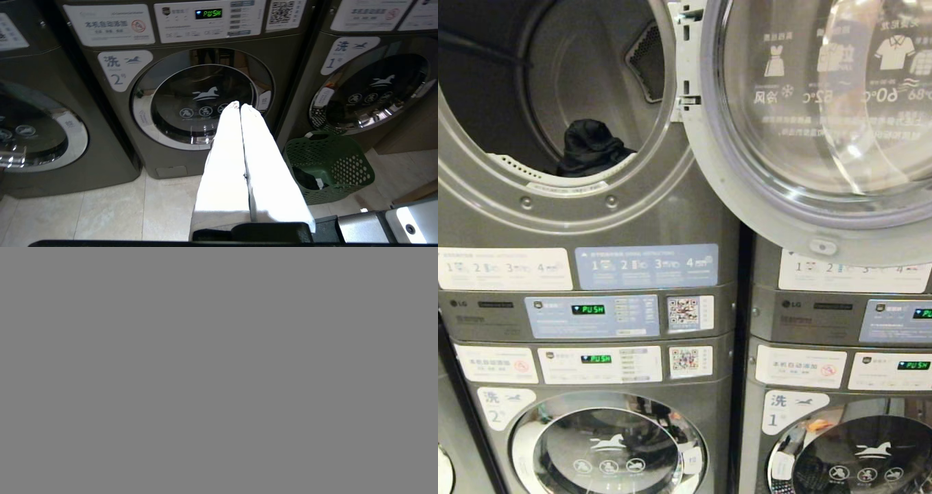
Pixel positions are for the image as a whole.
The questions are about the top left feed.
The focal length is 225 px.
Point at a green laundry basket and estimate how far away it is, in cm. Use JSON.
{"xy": [328, 165], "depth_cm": 129.1}
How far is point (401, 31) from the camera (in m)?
0.687
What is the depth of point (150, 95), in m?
0.770
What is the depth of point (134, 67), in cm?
66.6
